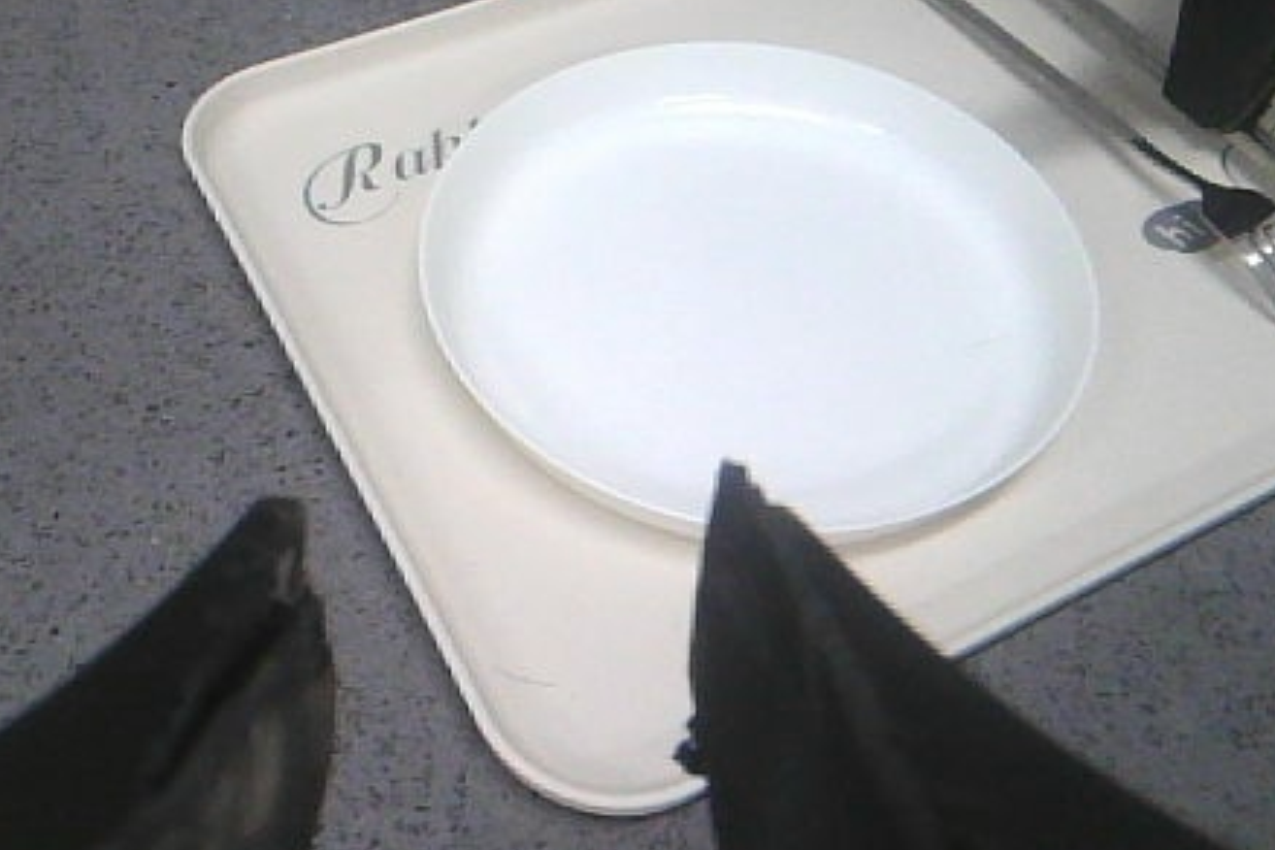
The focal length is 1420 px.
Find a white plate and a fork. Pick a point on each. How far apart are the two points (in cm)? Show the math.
White plate: at (767, 257), depth ≈ 41.4 cm
Fork: at (1244, 219), depth ≈ 42.3 cm
Gap in the image plane ≈ 14.2 cm
Depth gap = 42.3 − 41.4 = 0.9 cm
Straight-line distance = √(gap in the image plane² + depth gap²) = √(14.2² + 0.9²) = 14.2 cm
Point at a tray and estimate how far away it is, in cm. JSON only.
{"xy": [554, 598], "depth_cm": 33.9}
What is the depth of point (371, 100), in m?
0.461
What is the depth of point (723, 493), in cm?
13.2
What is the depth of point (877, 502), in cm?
35.6
